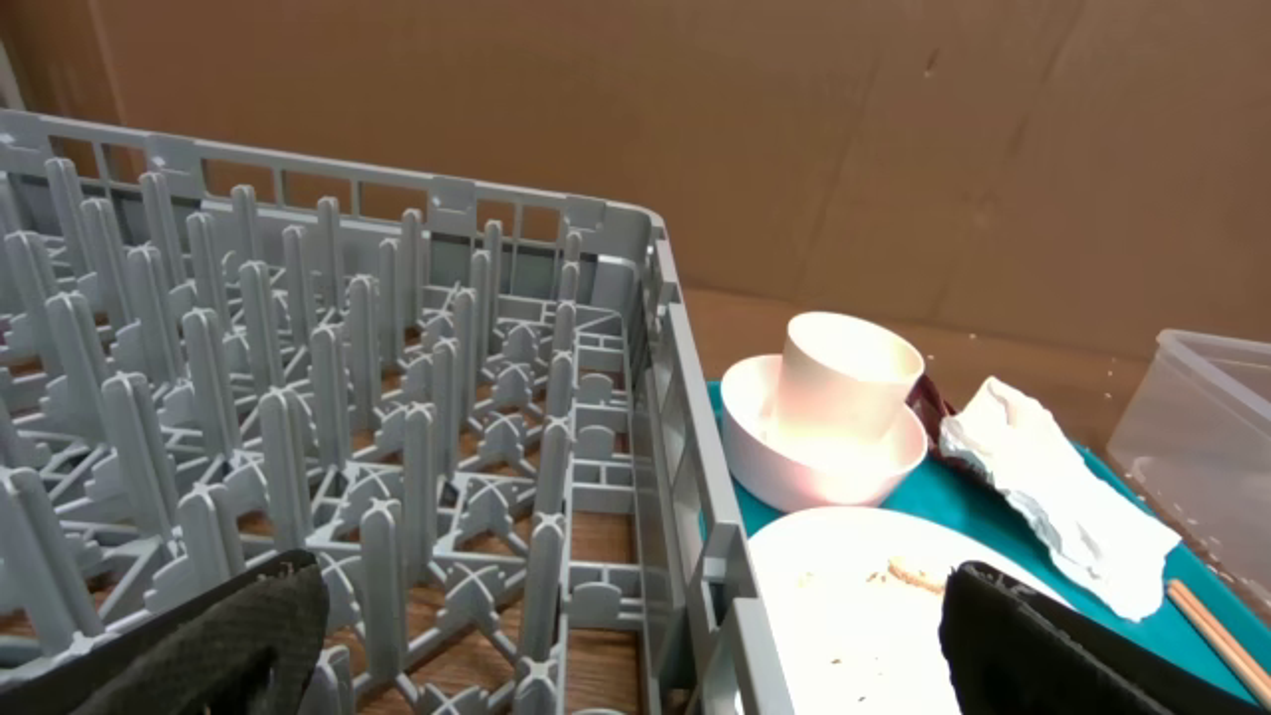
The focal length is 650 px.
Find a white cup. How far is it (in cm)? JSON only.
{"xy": [854, 404], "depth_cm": 33.4}
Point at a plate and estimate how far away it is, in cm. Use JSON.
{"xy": [854, 618], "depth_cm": 29.6}
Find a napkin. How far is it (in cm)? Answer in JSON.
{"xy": [1109, 545], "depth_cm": 35.2}
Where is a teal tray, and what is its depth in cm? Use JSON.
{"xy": [934, 495], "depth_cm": 39.7}
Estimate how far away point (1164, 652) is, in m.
0.321
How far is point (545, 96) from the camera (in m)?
0.538
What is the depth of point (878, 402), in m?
0.333
